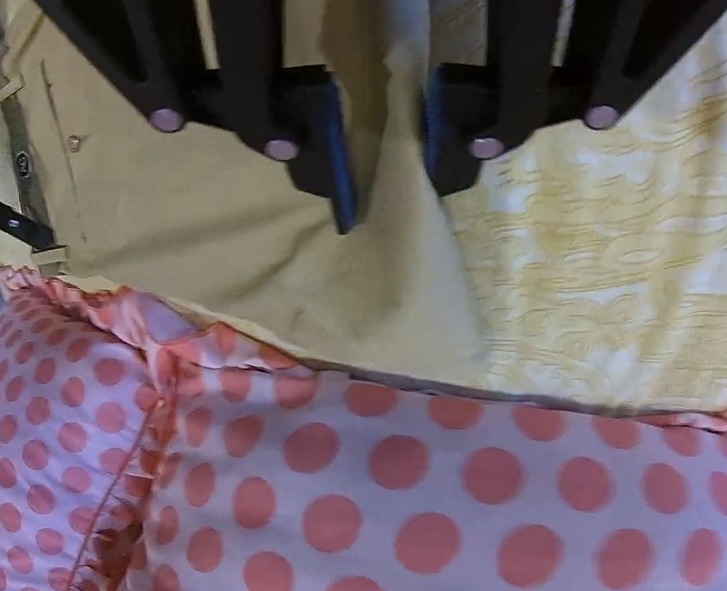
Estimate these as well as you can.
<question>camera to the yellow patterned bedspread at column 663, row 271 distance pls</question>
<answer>12.0 cm.</answer>
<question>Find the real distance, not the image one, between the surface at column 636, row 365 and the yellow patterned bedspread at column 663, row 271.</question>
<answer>5.3 cm.</answer>
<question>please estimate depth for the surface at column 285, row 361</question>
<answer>21.6 cm.</answer>
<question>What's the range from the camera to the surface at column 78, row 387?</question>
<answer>26.5 cm.</answer>
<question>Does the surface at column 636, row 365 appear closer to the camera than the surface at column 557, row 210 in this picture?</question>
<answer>Nope.</answer>
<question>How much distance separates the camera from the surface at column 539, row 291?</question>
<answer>14.9 cm.</answer>
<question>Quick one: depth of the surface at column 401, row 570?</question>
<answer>12.6 cm.</answer>
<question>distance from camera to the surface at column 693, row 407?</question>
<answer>14.4 cm.</answer>
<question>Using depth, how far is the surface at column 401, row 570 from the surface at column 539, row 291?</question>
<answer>13.2 cm.</answer>
